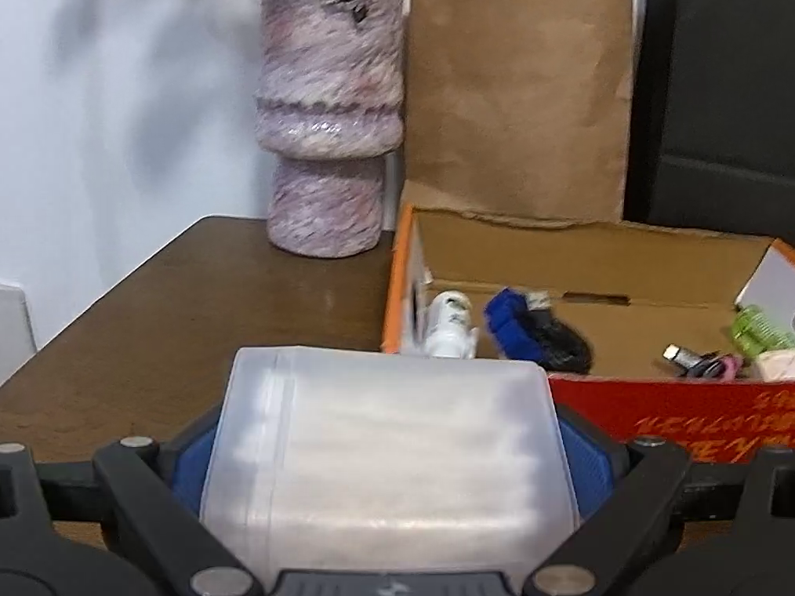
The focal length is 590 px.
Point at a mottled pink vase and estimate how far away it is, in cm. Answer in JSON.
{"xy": [330, 85], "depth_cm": 44.9}
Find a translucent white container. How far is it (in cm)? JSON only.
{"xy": [343, 461], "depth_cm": 10.3}
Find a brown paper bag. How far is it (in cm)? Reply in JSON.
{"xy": [517, 64], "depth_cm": 48.2}
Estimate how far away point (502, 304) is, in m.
0.33
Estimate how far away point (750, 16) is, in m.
0.39
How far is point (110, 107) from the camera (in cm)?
61.9
